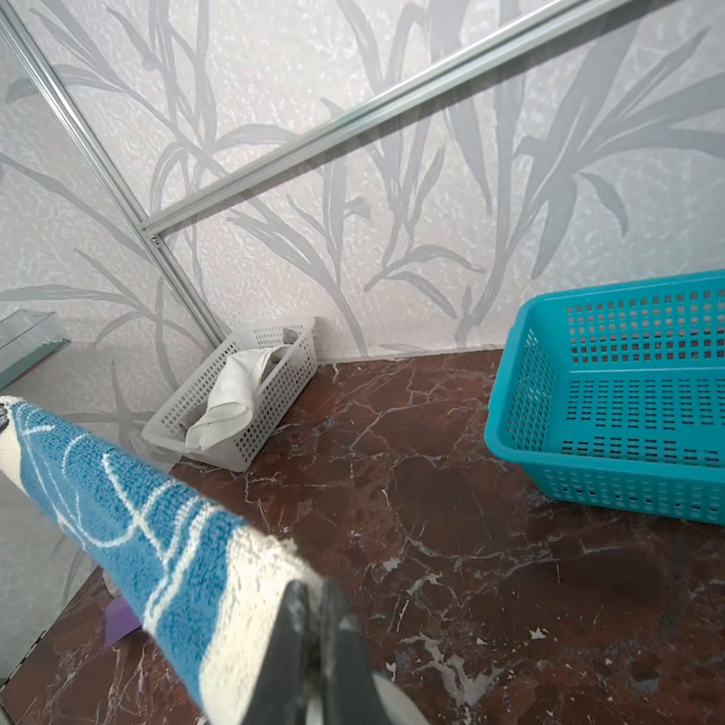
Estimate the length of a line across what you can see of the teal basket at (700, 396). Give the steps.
Physical size ≈ 24.1 cm
Edges: (694, 275), (694, 520)
Size in the image = 520 − 275 = 245 px
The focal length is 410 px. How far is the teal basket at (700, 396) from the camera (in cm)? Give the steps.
Depth = focal length × physical size / size in the image = 410 × 24.1 / 245 = 40.3 cm
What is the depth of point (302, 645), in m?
0.074
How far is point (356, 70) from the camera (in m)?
0.550
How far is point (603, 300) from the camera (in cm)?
48.5
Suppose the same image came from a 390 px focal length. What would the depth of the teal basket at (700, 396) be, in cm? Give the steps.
Depth = focal length × physical size / size in the image = 390 × 24.1 / 245 = 38.4 cm
